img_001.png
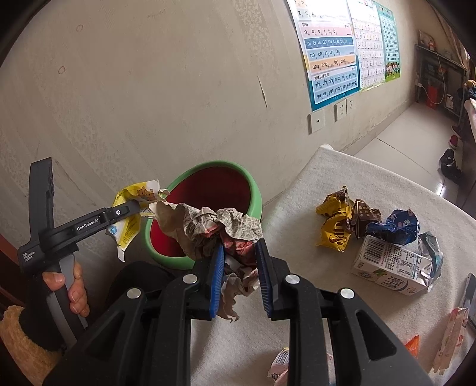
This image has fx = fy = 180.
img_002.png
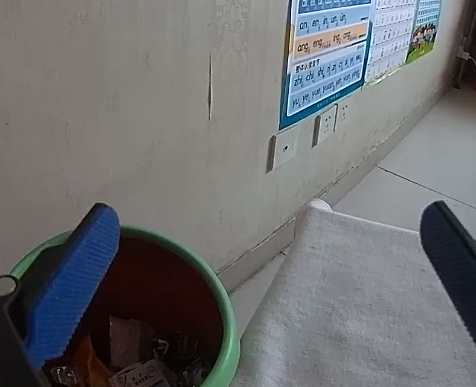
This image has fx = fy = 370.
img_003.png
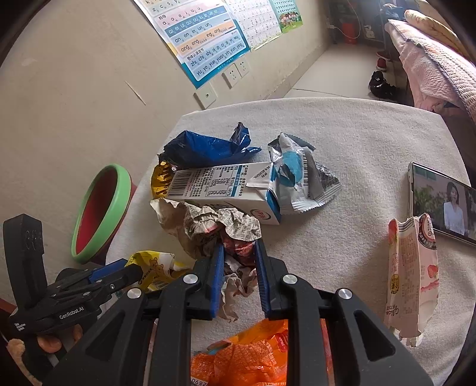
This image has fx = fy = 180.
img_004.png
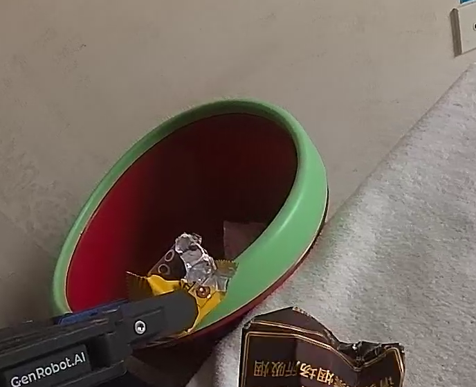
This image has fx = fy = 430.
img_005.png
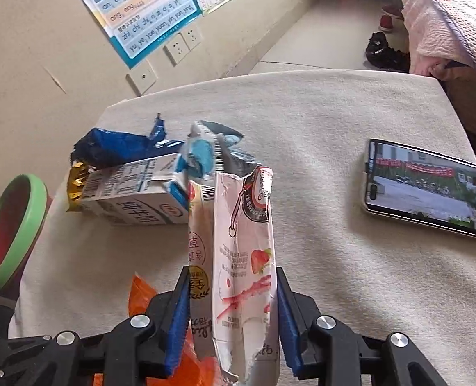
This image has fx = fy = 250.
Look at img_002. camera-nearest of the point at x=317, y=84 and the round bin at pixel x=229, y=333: the round bin at pixel x=229, y=333
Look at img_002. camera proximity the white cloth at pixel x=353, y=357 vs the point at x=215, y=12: the white cloth at pixel x=353, y=357
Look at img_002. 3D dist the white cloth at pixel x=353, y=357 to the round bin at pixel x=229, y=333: 118 mm
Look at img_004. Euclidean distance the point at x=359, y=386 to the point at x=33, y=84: 469 mm
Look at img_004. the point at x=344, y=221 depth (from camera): 276 mm
